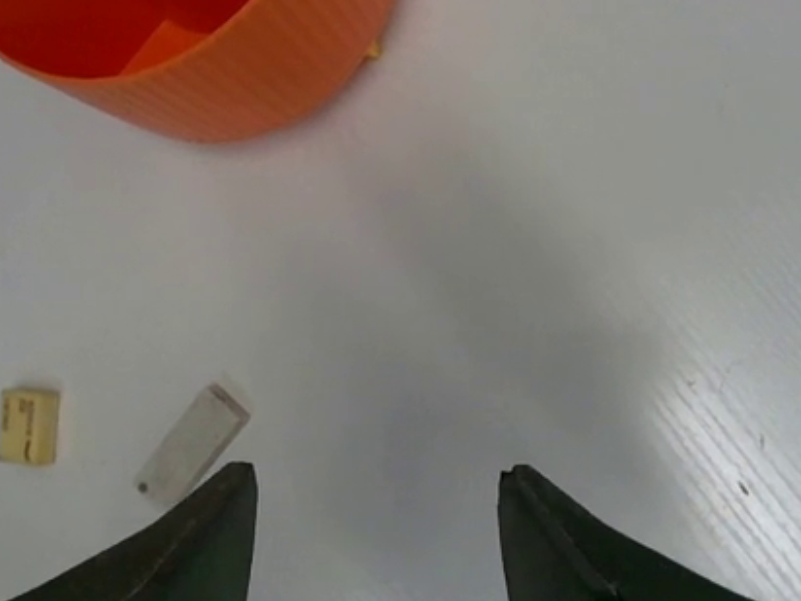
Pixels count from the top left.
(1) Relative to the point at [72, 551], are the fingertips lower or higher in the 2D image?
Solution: The fingertips are higher in the 2D image.
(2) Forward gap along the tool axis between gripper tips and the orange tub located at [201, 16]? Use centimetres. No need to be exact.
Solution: 19 centimetres along the approach axis.
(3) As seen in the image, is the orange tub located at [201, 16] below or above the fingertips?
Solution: In the image, the orange tub located at [201, 16] is above the fingertips.
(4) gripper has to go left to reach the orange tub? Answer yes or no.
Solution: Yes.
